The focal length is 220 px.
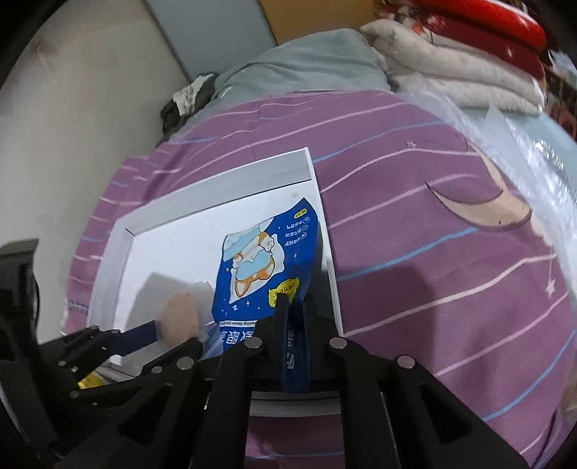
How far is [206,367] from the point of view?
69mm

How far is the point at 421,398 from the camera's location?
0.153 ft

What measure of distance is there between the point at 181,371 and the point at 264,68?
0.651 meters

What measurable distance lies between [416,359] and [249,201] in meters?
0.193

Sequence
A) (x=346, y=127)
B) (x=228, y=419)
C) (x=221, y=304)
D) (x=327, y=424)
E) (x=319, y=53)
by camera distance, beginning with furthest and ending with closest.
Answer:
(x=319, y=53) > (x=346, y=127) > (x=221, y=304) > (x=327, y=424) > (x=228, y=419)

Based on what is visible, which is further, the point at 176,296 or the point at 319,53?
the point at 319,53

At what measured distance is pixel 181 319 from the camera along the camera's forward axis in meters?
0.152

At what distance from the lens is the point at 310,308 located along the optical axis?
105 mm

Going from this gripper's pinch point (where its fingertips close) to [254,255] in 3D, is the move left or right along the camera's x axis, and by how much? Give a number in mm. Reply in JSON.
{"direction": "left", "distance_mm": 31}

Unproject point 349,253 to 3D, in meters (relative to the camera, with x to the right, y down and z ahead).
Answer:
(0.040, 0.009, 0.157)

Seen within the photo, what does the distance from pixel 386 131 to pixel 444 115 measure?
0.106 meters

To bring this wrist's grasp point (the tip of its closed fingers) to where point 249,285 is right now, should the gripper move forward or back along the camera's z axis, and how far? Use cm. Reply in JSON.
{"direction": "forward", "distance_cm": 2.4}

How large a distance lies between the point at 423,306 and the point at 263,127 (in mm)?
250

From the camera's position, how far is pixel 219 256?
0.188 metres

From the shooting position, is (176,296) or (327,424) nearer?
(327,424)

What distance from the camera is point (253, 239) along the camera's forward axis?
17.4 centimetres

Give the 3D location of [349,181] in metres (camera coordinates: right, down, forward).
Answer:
(0.047, -0.051, 0.179)

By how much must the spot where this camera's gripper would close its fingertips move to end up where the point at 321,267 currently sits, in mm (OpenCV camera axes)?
(18, -20, 16)

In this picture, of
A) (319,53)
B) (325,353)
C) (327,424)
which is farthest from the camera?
(319,53)

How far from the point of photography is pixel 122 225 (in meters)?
0.232

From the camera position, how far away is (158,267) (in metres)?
0.206

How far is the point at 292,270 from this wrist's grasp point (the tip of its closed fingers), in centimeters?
2.2

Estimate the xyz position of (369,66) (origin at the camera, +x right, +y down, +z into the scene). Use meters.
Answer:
(0.198, -0.456, 0.416)

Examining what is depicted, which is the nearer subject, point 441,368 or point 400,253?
point 441,368

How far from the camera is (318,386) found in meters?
0.065

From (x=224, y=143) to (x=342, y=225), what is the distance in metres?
0.183

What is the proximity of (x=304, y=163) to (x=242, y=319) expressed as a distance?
0.457ft
